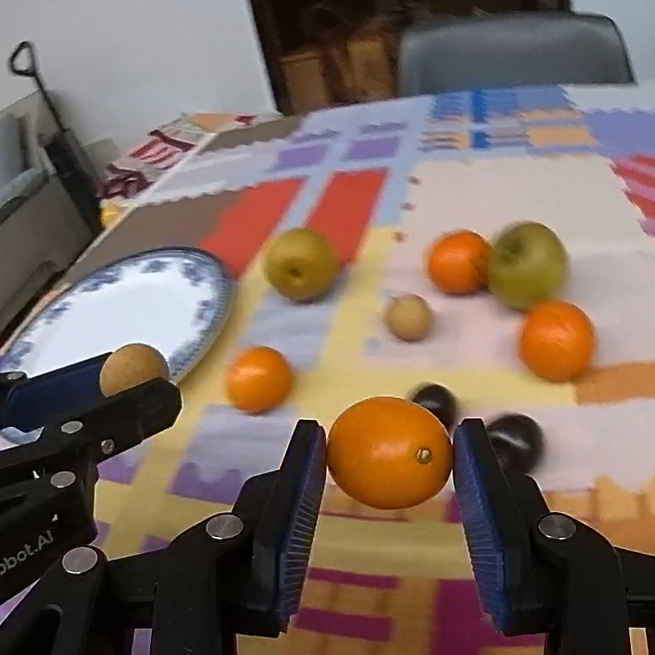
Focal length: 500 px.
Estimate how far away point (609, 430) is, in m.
0.212
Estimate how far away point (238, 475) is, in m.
0.228
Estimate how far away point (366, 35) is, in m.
1.304
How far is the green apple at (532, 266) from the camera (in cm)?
28.1
